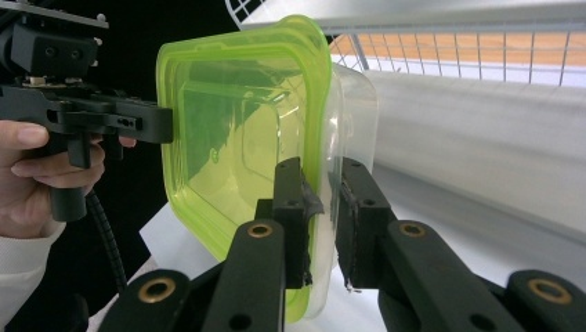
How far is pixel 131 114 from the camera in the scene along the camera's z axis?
8.28 inches

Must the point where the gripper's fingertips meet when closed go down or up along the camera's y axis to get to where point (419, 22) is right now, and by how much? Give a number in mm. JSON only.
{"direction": "up", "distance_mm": 94}

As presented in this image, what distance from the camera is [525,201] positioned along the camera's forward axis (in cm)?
26.2

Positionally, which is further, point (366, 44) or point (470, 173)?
point (366, 44)

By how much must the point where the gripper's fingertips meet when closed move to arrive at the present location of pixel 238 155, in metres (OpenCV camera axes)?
(-0.041, -0.012, 0.065)

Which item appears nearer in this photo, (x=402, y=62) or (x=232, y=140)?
(x=232, y=140)

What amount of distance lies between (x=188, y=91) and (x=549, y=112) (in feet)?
1.126

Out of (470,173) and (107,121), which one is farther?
(470,173)

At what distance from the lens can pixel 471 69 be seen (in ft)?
1.270

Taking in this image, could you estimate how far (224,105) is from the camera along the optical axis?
0.568 ft

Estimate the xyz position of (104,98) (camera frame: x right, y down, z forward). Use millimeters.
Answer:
(-137, -48, 217)

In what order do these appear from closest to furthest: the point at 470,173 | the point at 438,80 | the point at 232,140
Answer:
the point at 232,140 < the point at 470,173 < the point at 438,80

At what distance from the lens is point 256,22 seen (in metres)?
0.327

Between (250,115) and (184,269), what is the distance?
349mm

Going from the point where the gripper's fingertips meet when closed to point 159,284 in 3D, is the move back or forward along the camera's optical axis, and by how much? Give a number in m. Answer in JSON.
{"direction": "back", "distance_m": 0.059}

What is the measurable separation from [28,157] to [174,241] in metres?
0.294

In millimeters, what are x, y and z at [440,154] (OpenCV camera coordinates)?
(164, -13, 333)

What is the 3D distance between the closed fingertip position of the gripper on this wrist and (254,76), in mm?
71

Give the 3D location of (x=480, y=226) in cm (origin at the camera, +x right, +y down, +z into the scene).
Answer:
(17.7, 5.7, 28.1)

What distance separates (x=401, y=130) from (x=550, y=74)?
0.540 feet

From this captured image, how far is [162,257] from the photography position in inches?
18.53

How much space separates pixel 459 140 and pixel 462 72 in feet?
0.391

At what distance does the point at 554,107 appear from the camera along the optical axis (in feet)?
0.991

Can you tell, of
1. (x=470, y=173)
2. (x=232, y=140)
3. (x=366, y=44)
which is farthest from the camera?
(x=366, y=44)

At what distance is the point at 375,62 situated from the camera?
510 millimetres

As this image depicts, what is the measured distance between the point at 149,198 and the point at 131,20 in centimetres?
65.5

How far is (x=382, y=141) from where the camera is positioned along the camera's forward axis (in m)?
0.385
